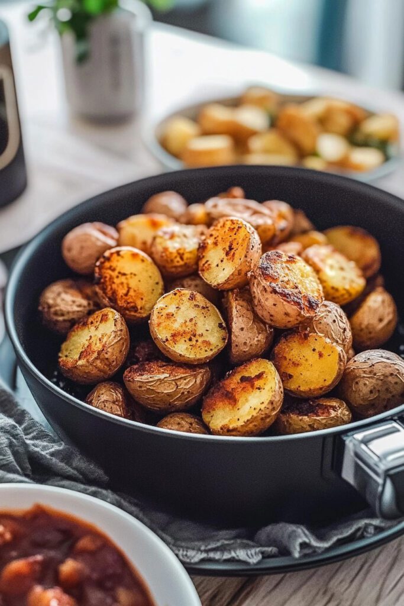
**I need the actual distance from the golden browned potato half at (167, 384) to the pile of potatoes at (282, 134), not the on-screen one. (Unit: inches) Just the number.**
17

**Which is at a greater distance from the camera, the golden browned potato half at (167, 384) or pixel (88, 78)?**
pixel (88, 78)

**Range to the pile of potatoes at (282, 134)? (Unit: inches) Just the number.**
38

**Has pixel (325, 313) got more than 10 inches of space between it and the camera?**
yes

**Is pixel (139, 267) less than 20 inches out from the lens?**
no

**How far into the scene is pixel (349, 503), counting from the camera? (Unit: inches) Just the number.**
24

